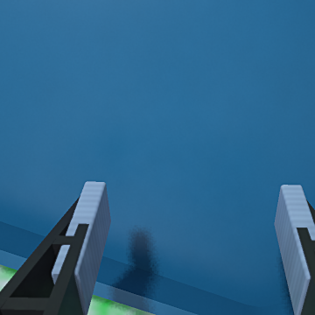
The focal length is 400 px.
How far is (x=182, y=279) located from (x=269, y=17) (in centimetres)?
13.4

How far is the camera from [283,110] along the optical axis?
0.185m

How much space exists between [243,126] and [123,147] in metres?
0.058

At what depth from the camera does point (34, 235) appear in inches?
7.78

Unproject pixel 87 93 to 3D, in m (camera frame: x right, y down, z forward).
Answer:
(-0.032, -0.029, 0.184)

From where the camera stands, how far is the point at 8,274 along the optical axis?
0.685ft

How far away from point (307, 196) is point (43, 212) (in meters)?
0.129

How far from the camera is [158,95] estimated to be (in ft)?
0.604

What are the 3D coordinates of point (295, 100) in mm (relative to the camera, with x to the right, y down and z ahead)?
(64, -27, 184)

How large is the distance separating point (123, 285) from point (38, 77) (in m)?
0.101

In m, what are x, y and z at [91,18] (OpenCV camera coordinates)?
(-0.028, -0.060, 0.177)

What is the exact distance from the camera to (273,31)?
0.177m

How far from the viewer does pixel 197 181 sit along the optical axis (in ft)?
0.635

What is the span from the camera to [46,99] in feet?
0.607

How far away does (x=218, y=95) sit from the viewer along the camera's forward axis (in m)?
0.184

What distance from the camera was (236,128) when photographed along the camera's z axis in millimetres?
187
